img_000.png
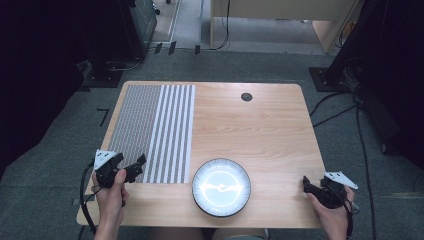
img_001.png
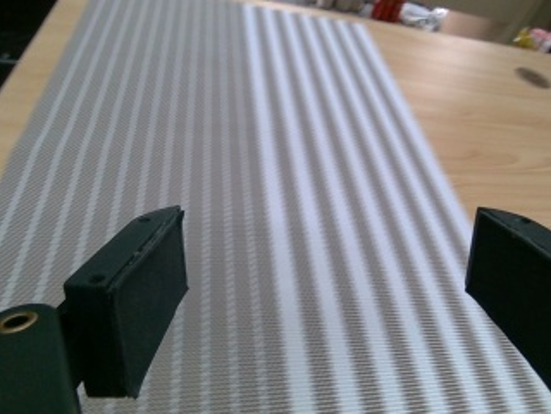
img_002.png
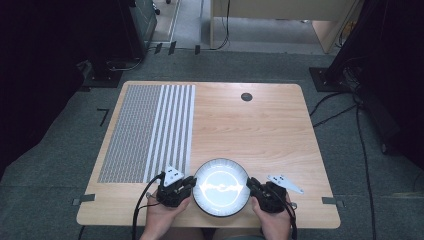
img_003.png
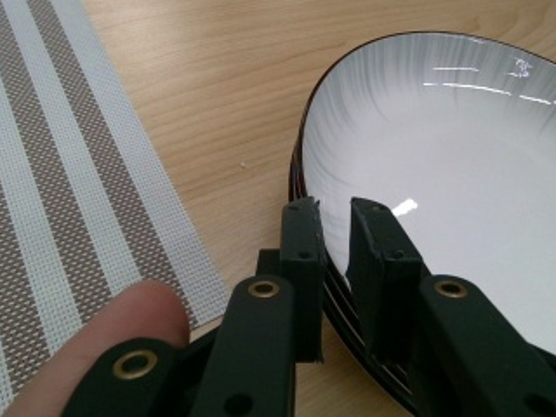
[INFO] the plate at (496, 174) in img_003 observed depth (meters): 0.184
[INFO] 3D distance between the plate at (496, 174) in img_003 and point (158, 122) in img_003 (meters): 0.170
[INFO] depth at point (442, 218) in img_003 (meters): 0.171
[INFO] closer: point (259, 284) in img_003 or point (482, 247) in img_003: point (259, 284) in img_003
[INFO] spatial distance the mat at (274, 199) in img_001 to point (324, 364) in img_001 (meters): 0.106
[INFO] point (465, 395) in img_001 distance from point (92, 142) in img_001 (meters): 0.262
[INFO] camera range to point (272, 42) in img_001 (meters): 0.381
